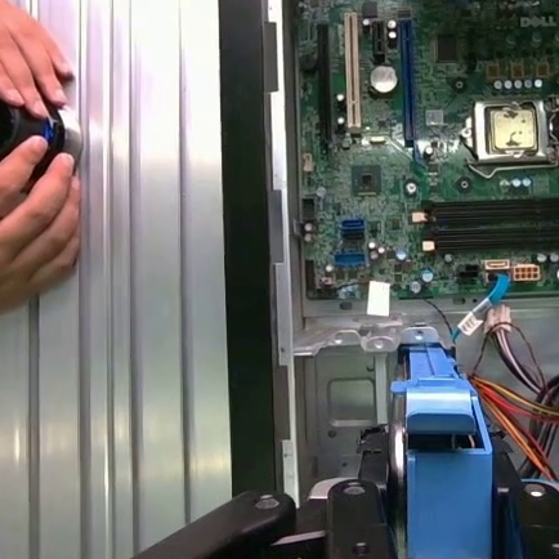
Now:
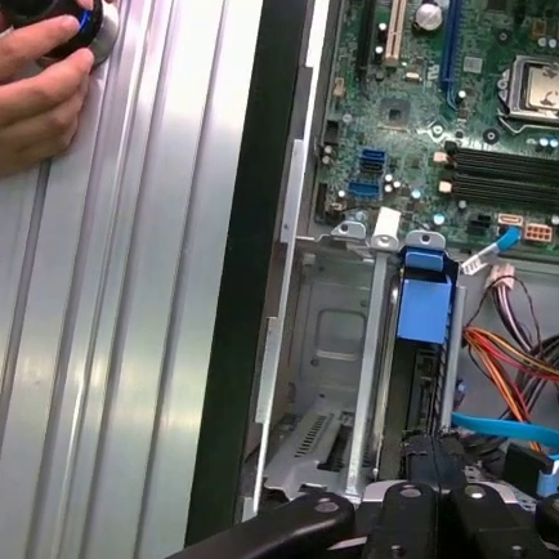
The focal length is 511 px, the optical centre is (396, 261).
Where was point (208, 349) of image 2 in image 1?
[225, 438]
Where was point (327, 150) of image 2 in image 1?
[307, 227]
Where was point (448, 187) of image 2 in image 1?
[431, 245]
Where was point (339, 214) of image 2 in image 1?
[330, 288]
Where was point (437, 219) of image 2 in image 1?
[426, 276]
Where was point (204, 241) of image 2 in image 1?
[202, 333]
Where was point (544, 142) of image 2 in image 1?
[516, 182]
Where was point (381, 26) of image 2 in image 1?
[339, 97]
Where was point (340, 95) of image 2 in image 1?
[311, 171]
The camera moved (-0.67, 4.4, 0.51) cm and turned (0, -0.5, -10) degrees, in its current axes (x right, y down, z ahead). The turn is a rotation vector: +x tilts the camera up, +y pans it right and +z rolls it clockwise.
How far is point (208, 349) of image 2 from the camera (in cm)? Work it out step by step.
Same point in image 1: (225, 438)
Lens distortion: small
With the camera's turn undone = (225, 438) rotated by (0, 0.5, 10) degrees = (202, 406)
Shift in y = 406 - 349 = 57 px
Pixels from centre = 406 - 261 = 145 px
Depth = (focal length * move down - pixels from centre * move ahead) / shift = (511 * 4.4 - 145 * 0.51) / 57 = (2248.4 - 73.95) / 57 = 2174.45 / 57 = 38.1 cm
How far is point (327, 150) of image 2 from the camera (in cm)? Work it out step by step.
Same point in image 1: (307, 227)
Lens distortion: small
With the camera's turn undone = (307, 227) rotated by (0, 0.5, 10) degrees = (319, 213)
Shift in y = 213 - 150 = 63 px
Pixels from centre = 213 - 261 = -48 px
Depth = (focal length * move down - pixels from centre * move ahead) / shift = (511 * 4.4 - (-48) * 0.51) / 63 = (2248.4 - (-24.48)) / 63 = 2272.88 / 63 = 36.1 cm
